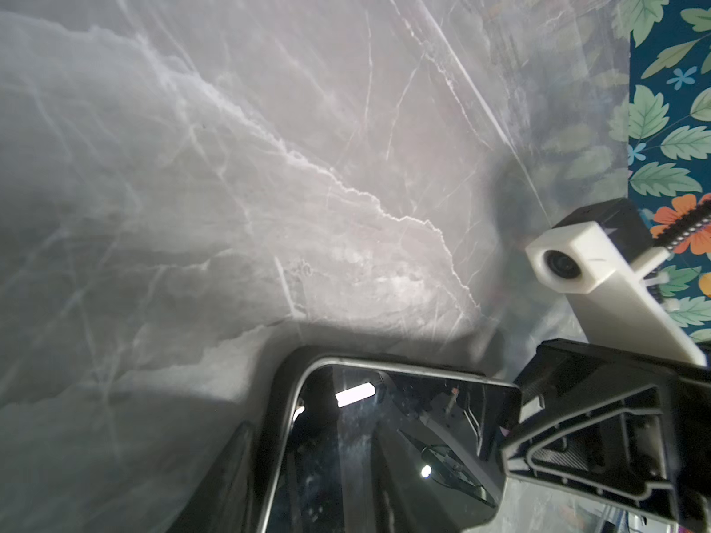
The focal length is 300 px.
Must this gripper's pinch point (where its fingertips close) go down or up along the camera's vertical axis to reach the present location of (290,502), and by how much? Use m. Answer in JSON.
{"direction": "down", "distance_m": 0.017}

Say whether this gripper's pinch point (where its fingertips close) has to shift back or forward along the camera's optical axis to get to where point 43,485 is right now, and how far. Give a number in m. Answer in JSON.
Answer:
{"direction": "back", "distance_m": 0.034}

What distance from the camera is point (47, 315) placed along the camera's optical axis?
0.06 meters

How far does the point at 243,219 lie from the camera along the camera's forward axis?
92 millimetres

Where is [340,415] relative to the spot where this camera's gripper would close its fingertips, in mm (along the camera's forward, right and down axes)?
(12, 8, -3)

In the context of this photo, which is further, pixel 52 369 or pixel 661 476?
pixel 661 476

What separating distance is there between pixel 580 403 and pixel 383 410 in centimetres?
10.8

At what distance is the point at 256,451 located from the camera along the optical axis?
9.3 centimetres

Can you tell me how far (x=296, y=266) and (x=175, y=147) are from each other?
0.05m

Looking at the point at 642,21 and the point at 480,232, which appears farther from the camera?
the point at 642,21

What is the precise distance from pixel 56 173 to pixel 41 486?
68mm

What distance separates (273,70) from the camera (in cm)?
9.8

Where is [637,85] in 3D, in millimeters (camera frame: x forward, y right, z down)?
(561, 454, -277)

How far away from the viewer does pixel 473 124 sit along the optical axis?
0.636 feet

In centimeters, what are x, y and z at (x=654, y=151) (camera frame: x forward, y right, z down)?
(56.1, 48.0, -17.5)

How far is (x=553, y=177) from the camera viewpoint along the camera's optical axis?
297 millimetres

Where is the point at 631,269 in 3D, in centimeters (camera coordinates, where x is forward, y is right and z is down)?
(16.9, 13.5, 0.1)

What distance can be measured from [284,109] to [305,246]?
0.04 m

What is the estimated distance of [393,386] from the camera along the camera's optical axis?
120 mm

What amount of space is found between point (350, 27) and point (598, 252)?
157 millimetres

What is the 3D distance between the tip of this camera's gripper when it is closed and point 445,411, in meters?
0.07

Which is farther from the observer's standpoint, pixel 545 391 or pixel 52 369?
pixel 545 391

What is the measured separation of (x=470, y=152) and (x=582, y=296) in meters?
0.10

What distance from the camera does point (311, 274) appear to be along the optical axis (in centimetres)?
11.1

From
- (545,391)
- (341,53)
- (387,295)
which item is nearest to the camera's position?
(341,53)

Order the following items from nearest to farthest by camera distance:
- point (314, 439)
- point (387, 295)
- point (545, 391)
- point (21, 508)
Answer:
1. point (21, 508)
2. point (314, 439)
3. point (387, 295)
4. point (545, 391)

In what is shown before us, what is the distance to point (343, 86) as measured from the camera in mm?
120
